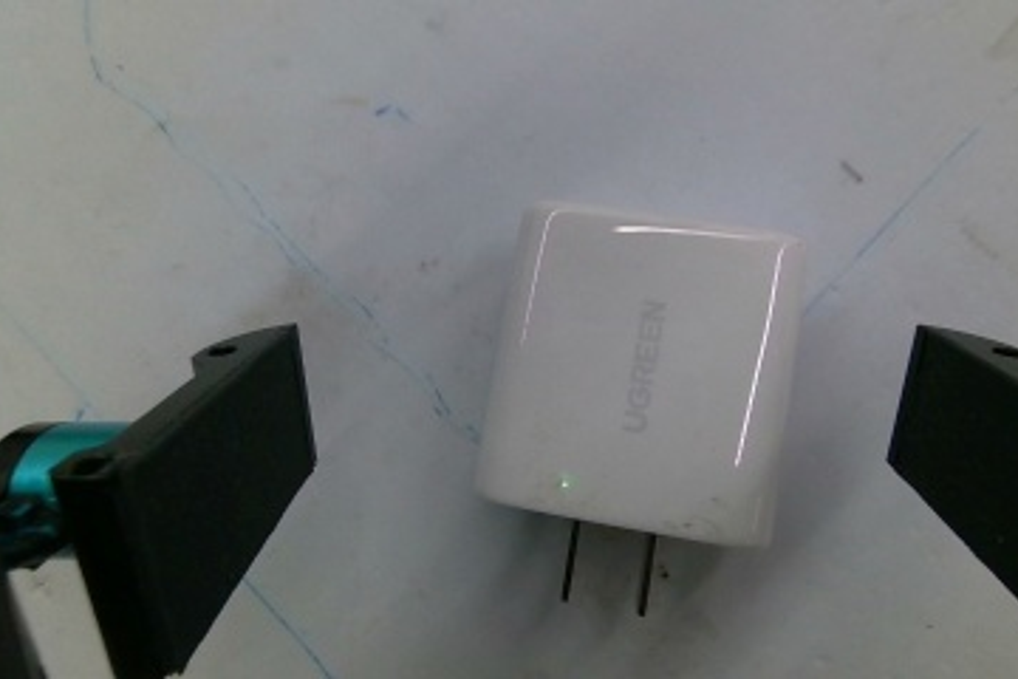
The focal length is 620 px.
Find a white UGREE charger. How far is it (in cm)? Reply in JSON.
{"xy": [643, 374], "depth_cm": 9.4}
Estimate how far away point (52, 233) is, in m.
0.134
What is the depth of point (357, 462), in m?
0.123
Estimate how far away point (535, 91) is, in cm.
13.0
